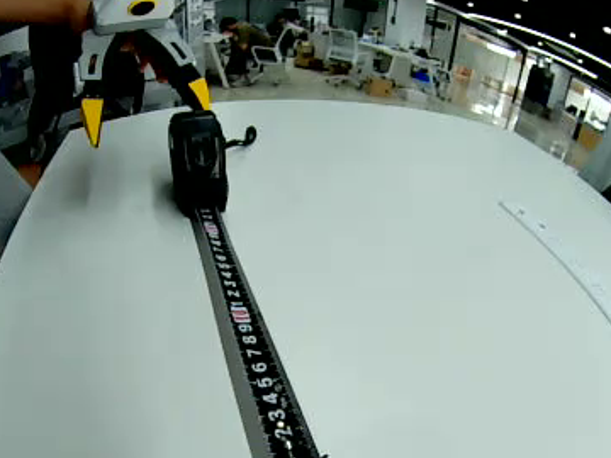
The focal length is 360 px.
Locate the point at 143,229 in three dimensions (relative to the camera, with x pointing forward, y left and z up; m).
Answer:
(0.288, 0.137, 0.004)

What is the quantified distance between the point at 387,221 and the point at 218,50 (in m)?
4.07

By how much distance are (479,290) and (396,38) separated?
18.337ft

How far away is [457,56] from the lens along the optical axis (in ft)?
15.26

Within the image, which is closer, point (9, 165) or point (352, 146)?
point (9, 165)

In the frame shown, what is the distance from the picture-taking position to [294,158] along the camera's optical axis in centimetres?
43.5

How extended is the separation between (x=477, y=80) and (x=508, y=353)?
5.60 meters

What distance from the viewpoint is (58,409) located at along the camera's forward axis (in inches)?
5.58

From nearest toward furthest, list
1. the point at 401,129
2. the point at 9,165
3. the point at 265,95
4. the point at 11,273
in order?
the point at 11,273 < the point at 9,165 < the point at 401,129 < the point at 265,95

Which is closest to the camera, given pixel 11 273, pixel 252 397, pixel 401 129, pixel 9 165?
pixel 252 397

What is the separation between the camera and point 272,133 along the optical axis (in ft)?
1.68

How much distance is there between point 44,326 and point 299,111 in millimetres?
554

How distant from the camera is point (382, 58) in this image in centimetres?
428.4

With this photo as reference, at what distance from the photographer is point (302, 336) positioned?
209mm

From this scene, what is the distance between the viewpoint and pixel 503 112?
4.57m

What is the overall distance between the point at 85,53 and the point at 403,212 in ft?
1.17

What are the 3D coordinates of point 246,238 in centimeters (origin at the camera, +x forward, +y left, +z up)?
(28.7, 4.7, -0.7)

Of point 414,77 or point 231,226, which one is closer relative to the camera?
point 231,226

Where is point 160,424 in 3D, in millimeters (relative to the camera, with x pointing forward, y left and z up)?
(148, 72, -95)

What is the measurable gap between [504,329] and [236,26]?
449.7cm

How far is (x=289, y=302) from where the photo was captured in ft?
0.76

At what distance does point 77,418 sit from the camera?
141 mm

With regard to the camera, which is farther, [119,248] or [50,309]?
[119,248]
